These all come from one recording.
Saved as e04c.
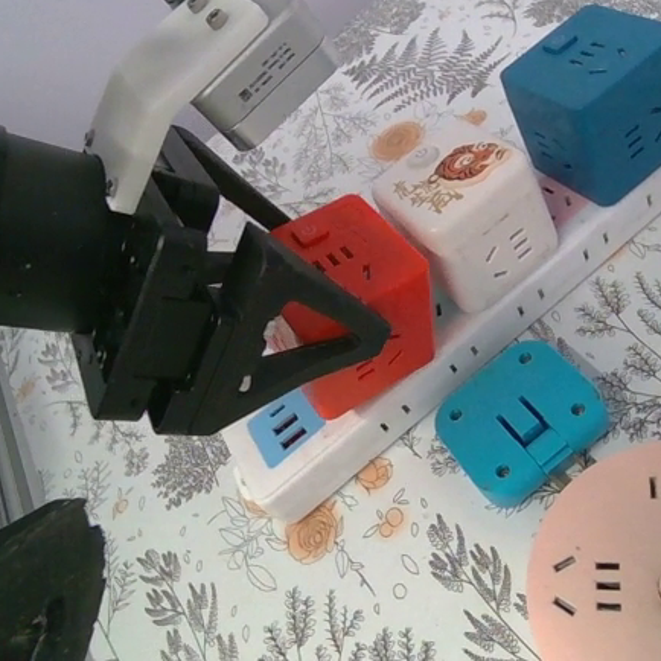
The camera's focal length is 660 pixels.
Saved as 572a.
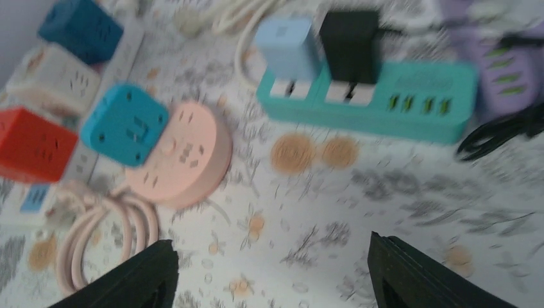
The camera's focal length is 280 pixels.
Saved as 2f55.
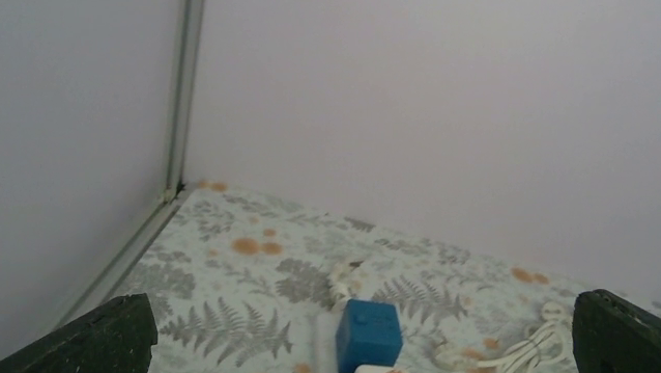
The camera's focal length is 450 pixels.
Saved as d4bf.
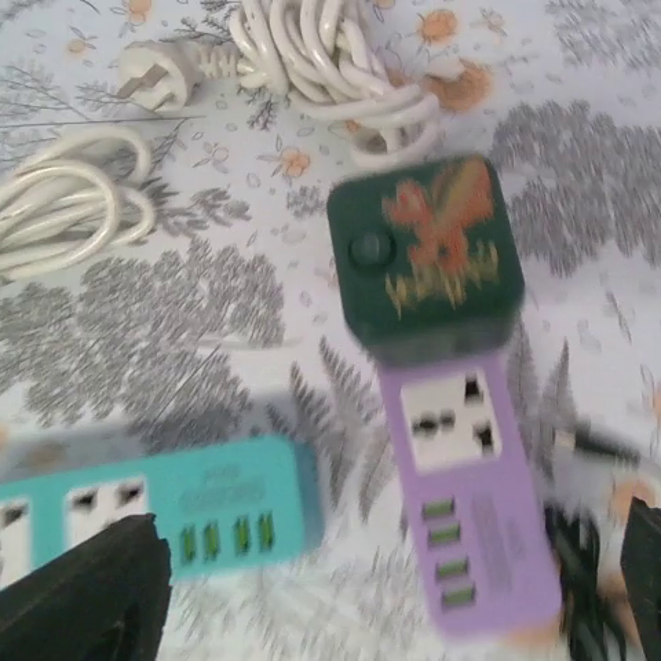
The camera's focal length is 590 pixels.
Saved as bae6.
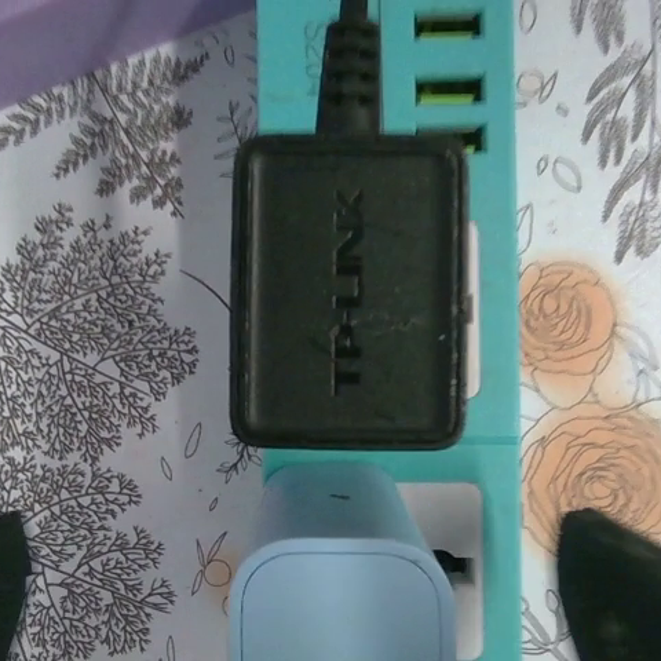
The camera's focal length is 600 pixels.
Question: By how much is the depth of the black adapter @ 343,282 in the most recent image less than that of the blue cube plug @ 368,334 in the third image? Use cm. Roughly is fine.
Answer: 41 centimetres.

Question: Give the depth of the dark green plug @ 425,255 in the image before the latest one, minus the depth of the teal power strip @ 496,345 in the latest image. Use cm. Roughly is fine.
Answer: 7 centimetres.

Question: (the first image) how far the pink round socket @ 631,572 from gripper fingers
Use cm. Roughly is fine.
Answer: About 15 centimetres.

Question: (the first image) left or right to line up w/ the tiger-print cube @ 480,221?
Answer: Right.

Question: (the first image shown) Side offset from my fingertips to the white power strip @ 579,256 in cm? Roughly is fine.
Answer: Right by 8 centimetres.

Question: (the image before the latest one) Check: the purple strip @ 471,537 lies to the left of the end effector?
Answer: No.

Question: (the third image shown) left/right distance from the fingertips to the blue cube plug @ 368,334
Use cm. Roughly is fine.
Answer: Right by 1 centimetre.

